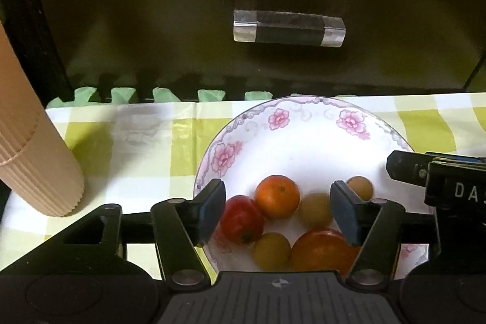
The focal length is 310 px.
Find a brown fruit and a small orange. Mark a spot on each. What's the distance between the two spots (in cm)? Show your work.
Brown fruit: pixel (315, 206), depth ≈ 21.2 cm
Small orange: pixel (277, 193), depth ≈ 20.8 cm
Difference in the image plane ≈ 3.0 cm
Depth difference = 21.2 − 20.8 = 0.4 cm
Total distance = √(difference in the image plane² + depth difference²) = √(3.0² + 0.4²) = 3.0 cm
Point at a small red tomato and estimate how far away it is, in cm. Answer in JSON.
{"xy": [243, 221], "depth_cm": 18.9}
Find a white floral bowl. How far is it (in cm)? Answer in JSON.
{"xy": [315, 141], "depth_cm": 26.6}
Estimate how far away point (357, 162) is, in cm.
25.9
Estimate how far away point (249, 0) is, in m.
0.23
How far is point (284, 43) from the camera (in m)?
0.27
